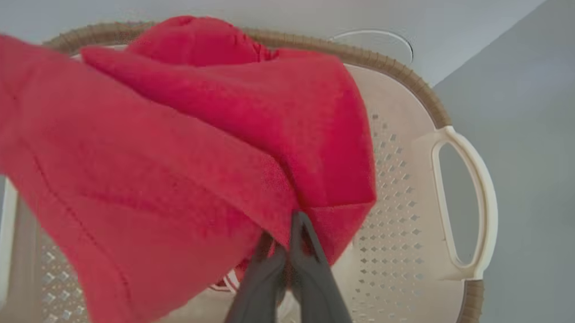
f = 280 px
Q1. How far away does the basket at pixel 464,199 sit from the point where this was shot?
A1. about 355 mm

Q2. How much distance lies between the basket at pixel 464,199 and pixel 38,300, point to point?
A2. about 429 mm

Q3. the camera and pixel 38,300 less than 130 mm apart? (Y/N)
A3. N

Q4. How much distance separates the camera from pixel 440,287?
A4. about 184 mm

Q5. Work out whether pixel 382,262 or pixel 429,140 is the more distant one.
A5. pixel 382,262

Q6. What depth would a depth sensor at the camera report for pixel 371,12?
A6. about 197 mm

